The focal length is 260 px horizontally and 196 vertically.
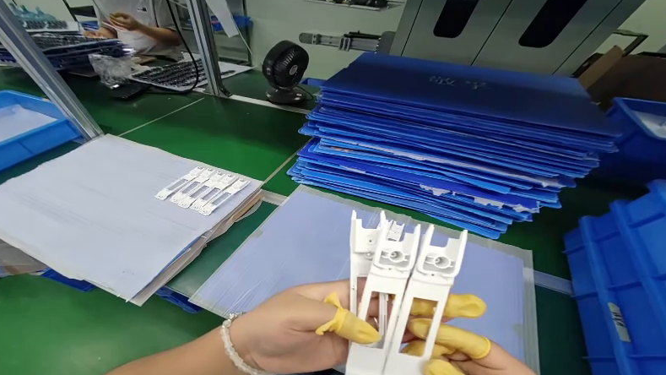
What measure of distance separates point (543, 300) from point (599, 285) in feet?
0.272

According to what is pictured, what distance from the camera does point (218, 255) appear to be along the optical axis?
457mm

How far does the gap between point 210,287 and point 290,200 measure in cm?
28.9

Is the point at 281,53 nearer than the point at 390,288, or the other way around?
the point at 390,288

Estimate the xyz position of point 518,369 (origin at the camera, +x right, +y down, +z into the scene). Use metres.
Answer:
(0.115, 0.152, 0.166)

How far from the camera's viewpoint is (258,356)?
0.160m

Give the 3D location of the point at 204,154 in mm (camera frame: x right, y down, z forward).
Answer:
(-615, -209, 1212)

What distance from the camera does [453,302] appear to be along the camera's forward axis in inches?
6.66

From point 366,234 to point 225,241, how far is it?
0.397 meters

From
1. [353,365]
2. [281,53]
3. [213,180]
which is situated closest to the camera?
[353,365]

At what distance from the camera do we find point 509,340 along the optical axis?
16.33 inches

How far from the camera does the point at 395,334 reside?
16.4 cm

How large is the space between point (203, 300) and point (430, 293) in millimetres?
378

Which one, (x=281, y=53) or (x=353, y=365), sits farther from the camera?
(x=281, y=53)

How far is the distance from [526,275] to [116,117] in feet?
5.197

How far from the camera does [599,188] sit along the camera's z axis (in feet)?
3.154

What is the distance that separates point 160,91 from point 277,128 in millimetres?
525

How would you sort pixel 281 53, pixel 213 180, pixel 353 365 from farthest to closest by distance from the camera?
1. pixel 281 53
2. pixel 213 180
3. pixel 353 365

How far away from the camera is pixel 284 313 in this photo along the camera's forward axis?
15.4 centimetres

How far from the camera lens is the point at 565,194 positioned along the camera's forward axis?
3.453ft

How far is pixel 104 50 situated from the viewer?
3.573 ft

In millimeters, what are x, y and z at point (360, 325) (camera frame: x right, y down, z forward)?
(16, 111, 151)

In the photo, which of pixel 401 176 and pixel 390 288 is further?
pixel 401 176
